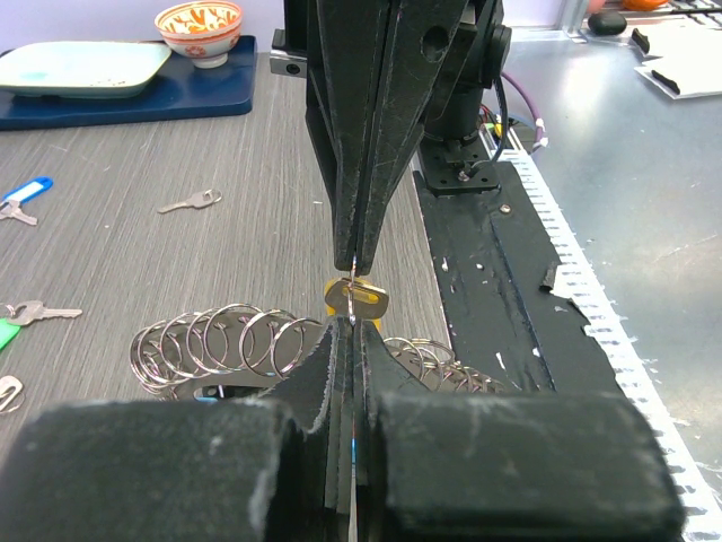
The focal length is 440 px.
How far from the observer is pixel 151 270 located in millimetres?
366

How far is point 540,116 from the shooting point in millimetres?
519

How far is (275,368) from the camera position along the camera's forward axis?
0.505 ft

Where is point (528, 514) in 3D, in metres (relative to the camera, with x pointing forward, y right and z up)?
(0.029, 0.011, -0.016)

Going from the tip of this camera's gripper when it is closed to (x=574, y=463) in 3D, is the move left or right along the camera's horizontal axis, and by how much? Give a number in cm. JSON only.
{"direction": "right", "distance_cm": 1.8}

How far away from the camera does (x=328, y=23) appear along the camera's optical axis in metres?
0.129

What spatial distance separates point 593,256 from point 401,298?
0.170 m

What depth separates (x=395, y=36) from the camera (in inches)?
5.16

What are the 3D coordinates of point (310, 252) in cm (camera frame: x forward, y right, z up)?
(37.8, -4.4, 1.8)

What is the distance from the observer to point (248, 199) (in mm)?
425

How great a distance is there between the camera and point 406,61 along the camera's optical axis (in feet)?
0.440

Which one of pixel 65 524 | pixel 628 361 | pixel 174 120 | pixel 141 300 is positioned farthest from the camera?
pixel 174 120

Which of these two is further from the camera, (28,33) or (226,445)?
(28,33)

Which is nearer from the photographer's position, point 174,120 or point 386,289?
point 386,289

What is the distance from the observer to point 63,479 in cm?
3.0

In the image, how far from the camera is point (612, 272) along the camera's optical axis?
35.8cm

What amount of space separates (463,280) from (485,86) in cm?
18.9

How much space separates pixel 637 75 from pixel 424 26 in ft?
1.982

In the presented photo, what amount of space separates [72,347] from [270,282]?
14.8 centimetres

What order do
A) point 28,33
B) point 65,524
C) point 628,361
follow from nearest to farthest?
point 65,524
point 628,361
point 28,33

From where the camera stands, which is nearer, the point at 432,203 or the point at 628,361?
the point at 628,361

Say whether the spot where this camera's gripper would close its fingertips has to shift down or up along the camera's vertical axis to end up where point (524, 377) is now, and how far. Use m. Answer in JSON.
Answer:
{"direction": "down", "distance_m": 0.052}

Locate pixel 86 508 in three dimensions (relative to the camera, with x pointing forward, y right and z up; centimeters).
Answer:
(2.9, -1.8, -1.6)

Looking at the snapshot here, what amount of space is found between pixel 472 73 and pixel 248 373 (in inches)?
13.60

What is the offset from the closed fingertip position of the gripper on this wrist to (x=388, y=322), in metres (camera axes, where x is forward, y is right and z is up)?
(0.179, 0.023, -0.018)

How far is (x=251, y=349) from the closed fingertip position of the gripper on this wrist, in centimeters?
3.7

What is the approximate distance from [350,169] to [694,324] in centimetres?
31.4
